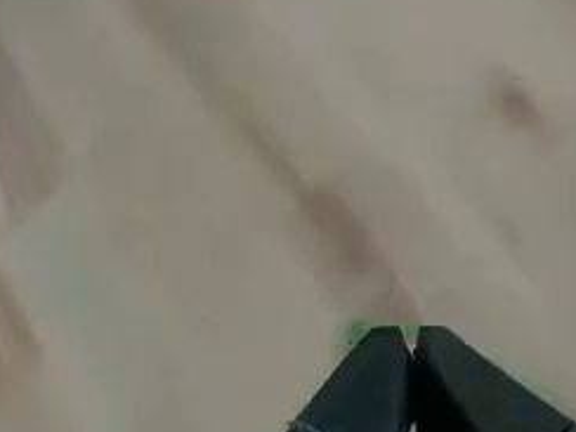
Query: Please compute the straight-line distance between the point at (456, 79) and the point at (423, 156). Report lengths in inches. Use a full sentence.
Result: The actual distance between the point at (456, 79) and the point at (423, 156) is close to 1.1 inches.
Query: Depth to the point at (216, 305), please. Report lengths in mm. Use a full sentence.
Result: Seen from the camera, the point at (216, 305) lies at a depth of 249 millimeters.
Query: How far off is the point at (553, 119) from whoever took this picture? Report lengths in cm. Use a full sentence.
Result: The z-distance from the camera to the point at (553, 119) is 22.7 centimeters.
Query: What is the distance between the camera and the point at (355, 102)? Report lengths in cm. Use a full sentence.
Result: The point at (355, 102) is at a depth of 25.1 centimeters.
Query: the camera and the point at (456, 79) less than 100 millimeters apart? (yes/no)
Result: No
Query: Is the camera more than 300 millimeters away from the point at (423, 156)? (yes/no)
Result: No
